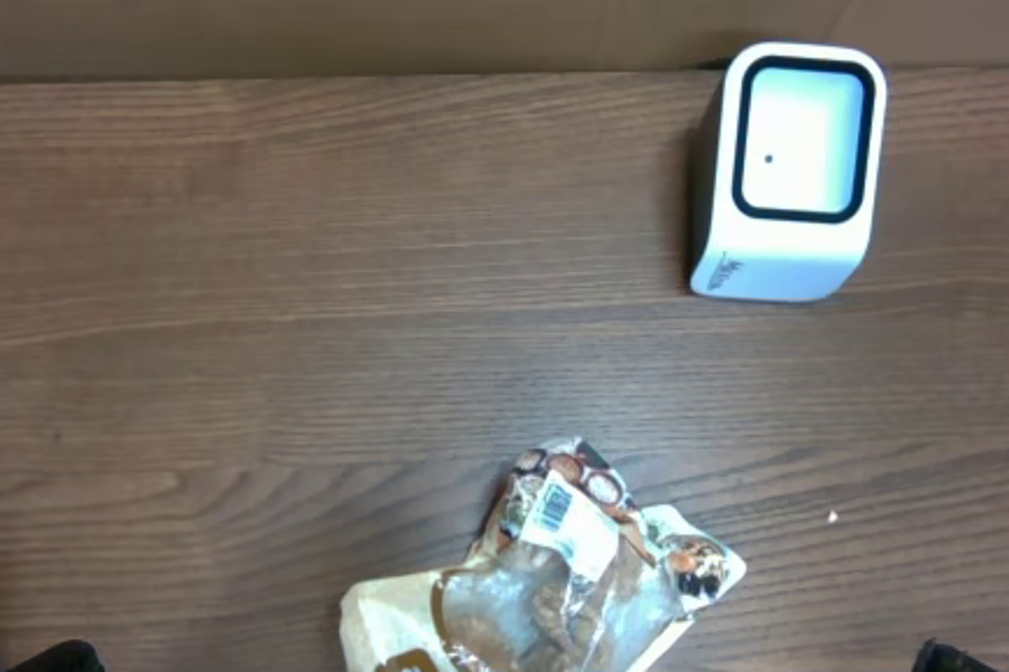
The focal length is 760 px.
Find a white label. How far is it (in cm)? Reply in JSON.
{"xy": [566, 526], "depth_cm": 40.5}
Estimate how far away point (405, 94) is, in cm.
49.0
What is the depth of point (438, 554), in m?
0.431
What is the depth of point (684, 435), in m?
0.450
